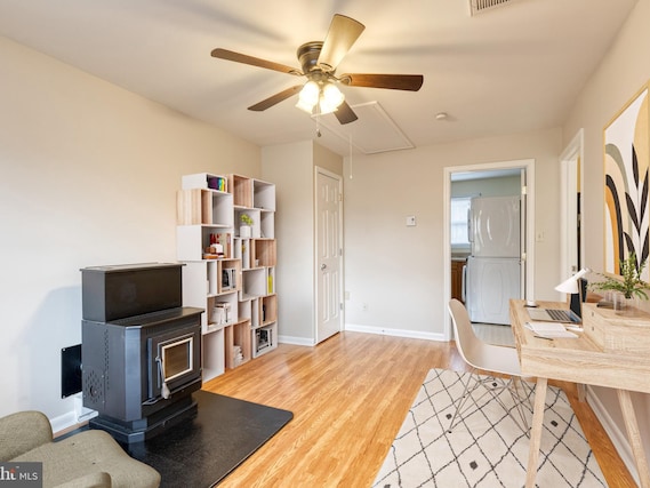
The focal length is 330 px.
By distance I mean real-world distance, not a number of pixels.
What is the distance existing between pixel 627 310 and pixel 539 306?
3.02 feet

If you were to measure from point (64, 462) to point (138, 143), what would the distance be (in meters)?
2.29

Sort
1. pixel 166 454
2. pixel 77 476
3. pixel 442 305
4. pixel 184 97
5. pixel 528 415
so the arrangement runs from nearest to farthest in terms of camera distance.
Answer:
pixel 77 476, pixel 166 454, pixel 528 415, pixel 184 97, pixel 442 305

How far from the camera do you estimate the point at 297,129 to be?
3621 millimetres

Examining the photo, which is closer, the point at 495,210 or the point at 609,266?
the point at 609,266

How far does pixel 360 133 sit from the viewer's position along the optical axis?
3751mm

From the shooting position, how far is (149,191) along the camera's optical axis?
114 inches

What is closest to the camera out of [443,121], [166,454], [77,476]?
[77,476]

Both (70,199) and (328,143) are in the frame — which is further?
(328,143)

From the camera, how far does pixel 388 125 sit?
11.3ft

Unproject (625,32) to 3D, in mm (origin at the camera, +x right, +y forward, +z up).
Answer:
(1670, 1835, 1174)

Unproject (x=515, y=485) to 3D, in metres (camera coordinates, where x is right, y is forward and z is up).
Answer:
(0.97, 1.69, -1.23)

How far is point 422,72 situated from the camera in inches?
94.2

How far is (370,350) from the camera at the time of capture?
388cm

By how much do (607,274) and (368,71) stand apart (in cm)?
208

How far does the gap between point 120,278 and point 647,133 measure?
10.1 feet

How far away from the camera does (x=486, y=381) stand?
9.66 feet

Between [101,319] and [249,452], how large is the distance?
126cm

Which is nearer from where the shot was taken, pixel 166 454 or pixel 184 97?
pixel 166 454

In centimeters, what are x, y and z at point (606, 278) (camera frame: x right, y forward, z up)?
(182, 215, -22)

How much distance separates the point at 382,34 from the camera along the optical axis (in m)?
1.96

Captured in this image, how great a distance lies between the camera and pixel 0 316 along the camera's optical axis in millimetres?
2018

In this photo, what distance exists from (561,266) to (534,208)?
2.23ft
